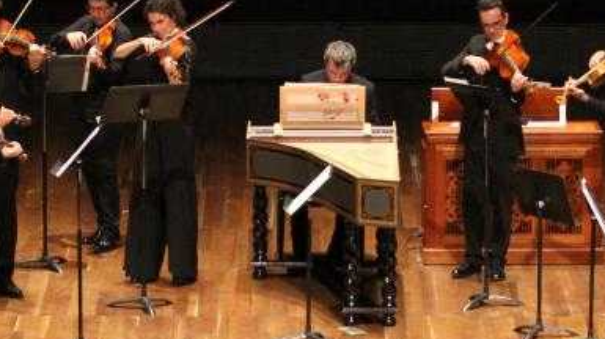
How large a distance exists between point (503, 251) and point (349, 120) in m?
1.03

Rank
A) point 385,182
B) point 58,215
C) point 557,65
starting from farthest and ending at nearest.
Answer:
point 557,65
point 58,215
point 385,182

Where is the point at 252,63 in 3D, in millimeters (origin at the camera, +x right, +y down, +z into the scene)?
(-333, -703, 26365)

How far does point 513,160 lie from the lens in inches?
722

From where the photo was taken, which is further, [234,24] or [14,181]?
[234,24]

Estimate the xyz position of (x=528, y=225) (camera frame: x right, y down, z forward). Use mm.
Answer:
(1075, 265, 18917)

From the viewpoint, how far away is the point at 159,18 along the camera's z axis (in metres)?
18.3

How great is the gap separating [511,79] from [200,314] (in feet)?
6.04

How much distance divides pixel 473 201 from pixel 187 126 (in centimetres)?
138

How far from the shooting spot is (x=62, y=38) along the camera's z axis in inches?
749

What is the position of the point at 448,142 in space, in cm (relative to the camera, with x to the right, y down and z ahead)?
(69, -13, 1869)

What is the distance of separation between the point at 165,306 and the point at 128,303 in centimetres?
17

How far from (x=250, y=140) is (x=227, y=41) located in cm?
843

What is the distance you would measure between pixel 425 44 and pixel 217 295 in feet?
27.4

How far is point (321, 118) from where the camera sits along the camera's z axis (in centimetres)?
1802

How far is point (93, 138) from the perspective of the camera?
19.3 metres

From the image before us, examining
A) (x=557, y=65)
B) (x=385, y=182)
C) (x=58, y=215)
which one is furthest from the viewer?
(x=557, y=65)

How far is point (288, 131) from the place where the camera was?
18013 millimetres

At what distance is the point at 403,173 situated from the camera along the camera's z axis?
22051mm

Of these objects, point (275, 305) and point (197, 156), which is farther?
point (197, 156)

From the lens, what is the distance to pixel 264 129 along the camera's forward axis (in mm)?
18141

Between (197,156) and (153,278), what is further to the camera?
(197,156)

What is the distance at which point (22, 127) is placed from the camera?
1861 cm
